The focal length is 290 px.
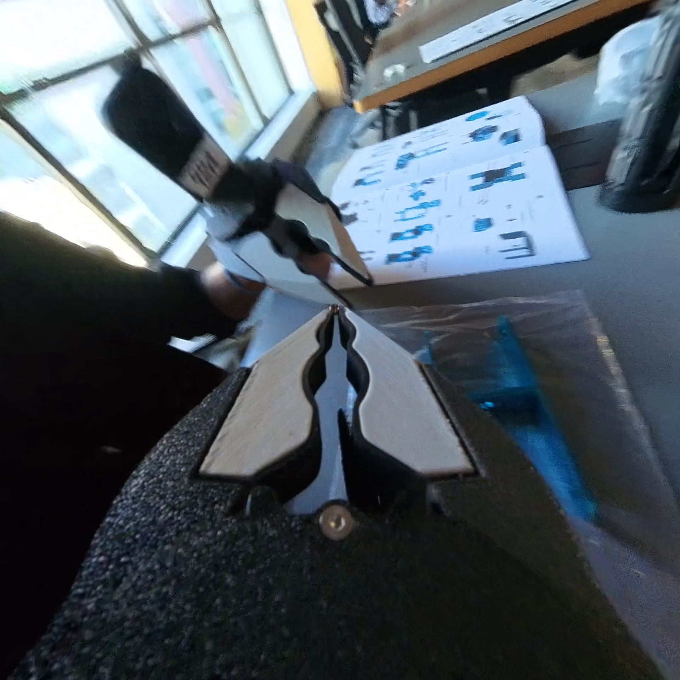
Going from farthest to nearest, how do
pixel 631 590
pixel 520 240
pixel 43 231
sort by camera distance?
pixel 43 231
pixel 520 240
pixel 631 590

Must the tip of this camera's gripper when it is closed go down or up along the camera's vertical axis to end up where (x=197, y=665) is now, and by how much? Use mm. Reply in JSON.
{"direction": "down", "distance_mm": 58}

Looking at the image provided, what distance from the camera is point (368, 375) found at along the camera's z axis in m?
0.091

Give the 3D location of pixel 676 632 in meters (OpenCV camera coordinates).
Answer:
(0.134, 0.116, 0.114)

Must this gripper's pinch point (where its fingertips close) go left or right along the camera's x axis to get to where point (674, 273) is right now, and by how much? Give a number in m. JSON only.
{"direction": "right", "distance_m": 0.237}

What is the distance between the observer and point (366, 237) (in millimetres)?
371

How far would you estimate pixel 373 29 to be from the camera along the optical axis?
9.189 ft

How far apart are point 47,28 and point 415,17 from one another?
1855 mm

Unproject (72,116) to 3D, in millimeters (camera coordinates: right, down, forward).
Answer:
(-1438, -1199, 1532)

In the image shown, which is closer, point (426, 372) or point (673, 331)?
point (426, 372)

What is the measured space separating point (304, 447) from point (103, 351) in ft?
1.209

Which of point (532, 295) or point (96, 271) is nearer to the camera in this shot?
point (532, 295)

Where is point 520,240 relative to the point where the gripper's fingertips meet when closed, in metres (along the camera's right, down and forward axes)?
(0.174, -0.080, 0.121)

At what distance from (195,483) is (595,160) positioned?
445 mm

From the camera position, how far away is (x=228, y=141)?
271.1 centimetres

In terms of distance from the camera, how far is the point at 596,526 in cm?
14.0

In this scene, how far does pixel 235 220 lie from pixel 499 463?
8.92 inches

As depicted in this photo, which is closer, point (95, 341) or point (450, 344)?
point (450, 344)

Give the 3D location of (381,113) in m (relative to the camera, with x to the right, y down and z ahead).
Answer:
(0.175, -0.945, 1.190)

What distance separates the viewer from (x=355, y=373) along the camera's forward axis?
0.105m

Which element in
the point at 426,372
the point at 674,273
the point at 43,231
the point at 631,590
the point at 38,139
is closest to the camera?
the point at 426,372

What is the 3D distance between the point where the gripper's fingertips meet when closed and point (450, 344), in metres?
0.123

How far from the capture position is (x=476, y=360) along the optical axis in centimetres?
21.5

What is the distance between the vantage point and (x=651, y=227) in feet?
0.758

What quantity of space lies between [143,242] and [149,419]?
1957mm

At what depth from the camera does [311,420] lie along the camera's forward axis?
0.076 metres

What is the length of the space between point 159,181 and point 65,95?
1.843ft
